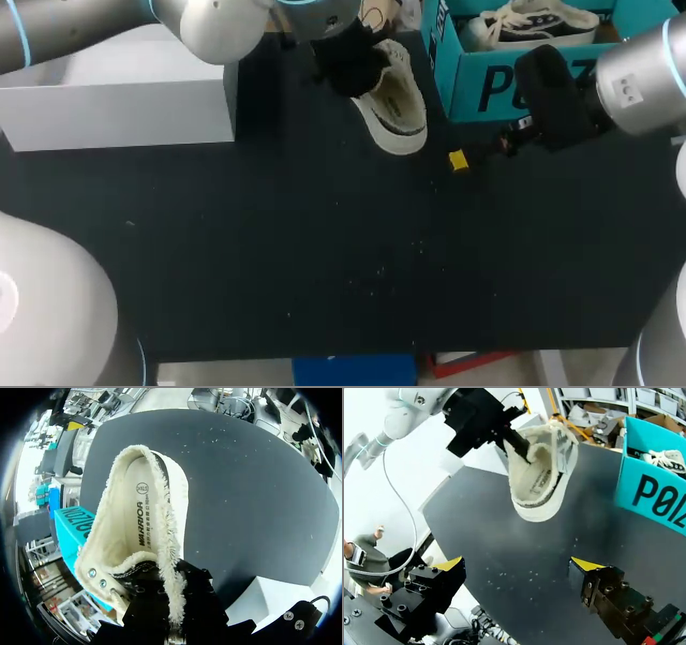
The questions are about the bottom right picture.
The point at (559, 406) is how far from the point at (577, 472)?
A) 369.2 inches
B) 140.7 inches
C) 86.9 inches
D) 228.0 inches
C
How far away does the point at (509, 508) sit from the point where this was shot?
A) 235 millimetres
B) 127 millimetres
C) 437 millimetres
C
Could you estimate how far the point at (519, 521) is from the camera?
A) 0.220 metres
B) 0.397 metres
B
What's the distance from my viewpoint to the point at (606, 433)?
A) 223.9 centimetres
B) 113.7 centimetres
B
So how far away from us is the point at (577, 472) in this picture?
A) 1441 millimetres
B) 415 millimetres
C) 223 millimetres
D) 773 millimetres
B
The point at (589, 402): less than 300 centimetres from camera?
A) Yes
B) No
A
